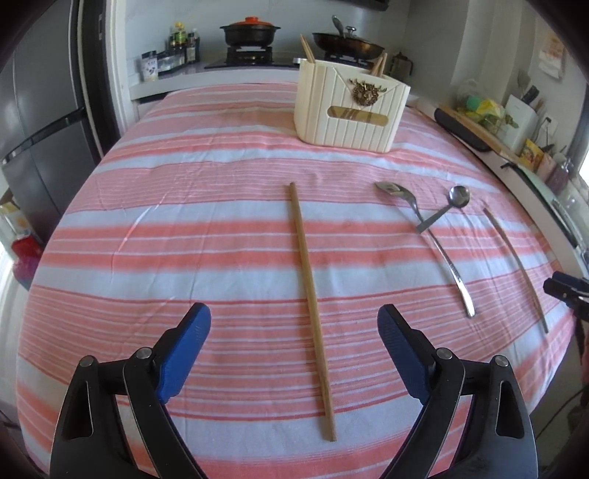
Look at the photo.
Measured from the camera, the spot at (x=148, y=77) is 19.4 in away.
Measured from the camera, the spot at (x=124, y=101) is 18.1 in away.
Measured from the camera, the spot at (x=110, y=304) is 5.2 in away.
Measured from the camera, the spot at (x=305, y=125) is 11.9 in away.
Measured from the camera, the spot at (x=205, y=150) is 11.0 in away.
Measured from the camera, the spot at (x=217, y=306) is 5.9 in away.
